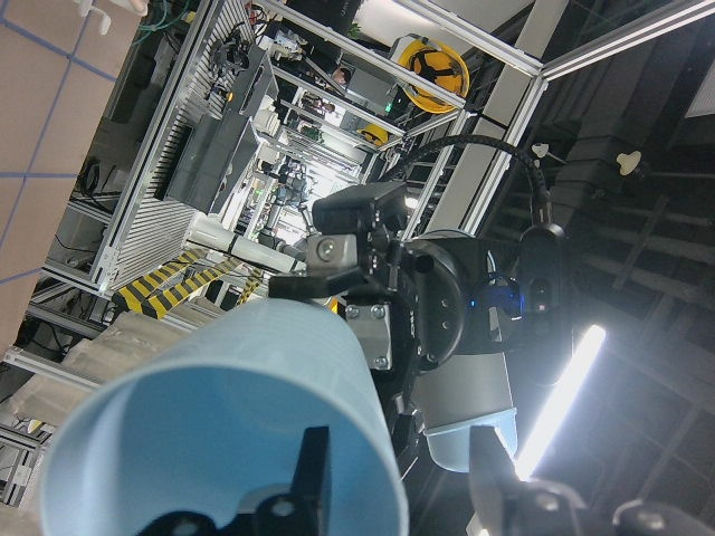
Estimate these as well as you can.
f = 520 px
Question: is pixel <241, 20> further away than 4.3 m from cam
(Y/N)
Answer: N

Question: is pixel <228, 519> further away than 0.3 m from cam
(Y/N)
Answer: N

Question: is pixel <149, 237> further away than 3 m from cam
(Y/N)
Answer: N

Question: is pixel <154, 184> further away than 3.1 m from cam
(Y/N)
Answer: N

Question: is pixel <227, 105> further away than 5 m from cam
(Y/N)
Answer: N

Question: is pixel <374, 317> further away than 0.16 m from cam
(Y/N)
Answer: Y

